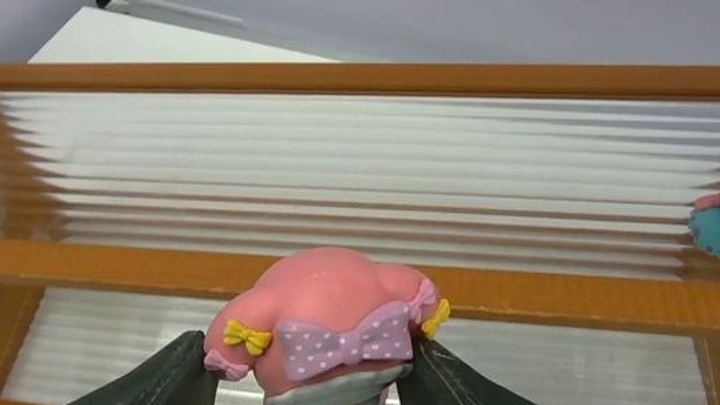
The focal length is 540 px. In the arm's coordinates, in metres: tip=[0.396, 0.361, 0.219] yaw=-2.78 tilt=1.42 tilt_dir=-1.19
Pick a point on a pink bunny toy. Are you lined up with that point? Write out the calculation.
Pink bunny toy: pixel (324, 328)
Going straight down, the gripper lands at: (300, 326)
Offset right in the image ≈ 0.009 m
Offset up in the image ≈ -0.015 m
Image right, in the arm's axes = (cos(yaw), sin(yaw)) = (cos(-2.78), sin(-2.78)) = (-0.935, -0.354)
Image up, in the arm's axes = (-sin(yaw), cos(yaw)) = (0.354, -0.935)
Move = offset right × image right + offset up × image up = 0.009 × (-0.935, -0.354) + (-0.015) × (0.354, -0.935) = (-0.014, 0.011) m
Target = tip + move = (0.396, 0.361) + (-0.014, 0.011) = (0.382, 0.372) m
Length of the move = √((-0.014)² + 0.011²) = 0.018 m
Lined up (within 0.02 m)? 0.018 < 0.02, so yes
